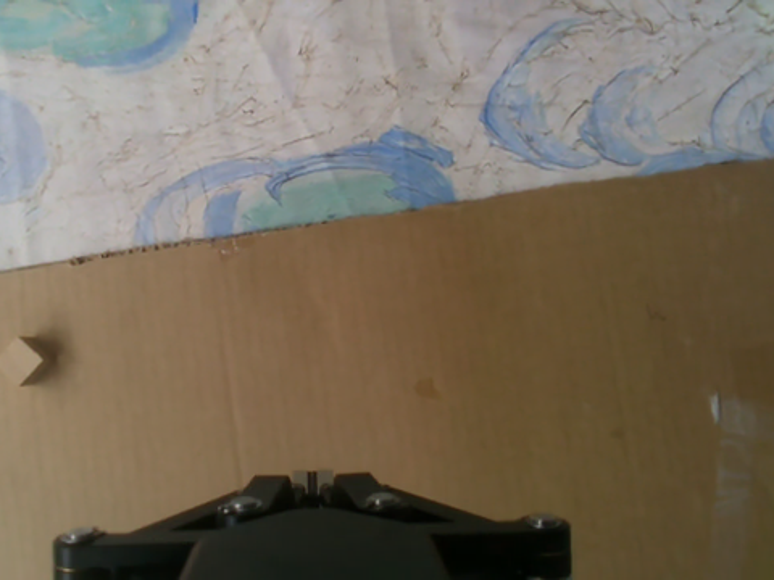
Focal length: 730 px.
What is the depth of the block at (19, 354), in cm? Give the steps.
True span ~ 2.4 cm
Edge pixels: (8, 343), (40, 375)
Span in the image = sqrt((40 - 8)**2 + (375 - 343)**2) = 45 px
Distance = focal length * true span / span in the image = 730 * 2.4 / 45 = 38.9 cm
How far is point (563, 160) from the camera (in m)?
0.429
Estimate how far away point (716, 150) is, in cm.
42.9
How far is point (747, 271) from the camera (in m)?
0.421
